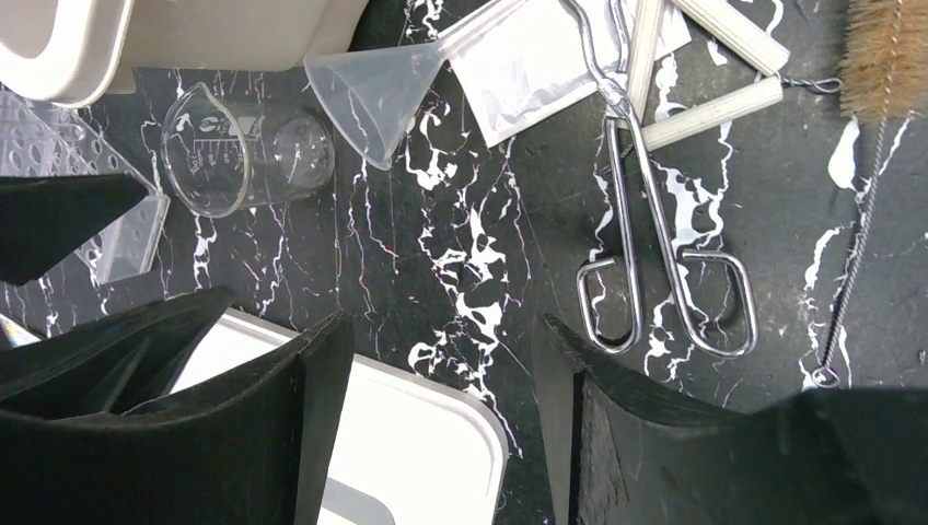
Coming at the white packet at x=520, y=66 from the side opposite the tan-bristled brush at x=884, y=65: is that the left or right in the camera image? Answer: left
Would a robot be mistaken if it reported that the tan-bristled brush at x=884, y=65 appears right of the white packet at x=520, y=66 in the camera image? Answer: no
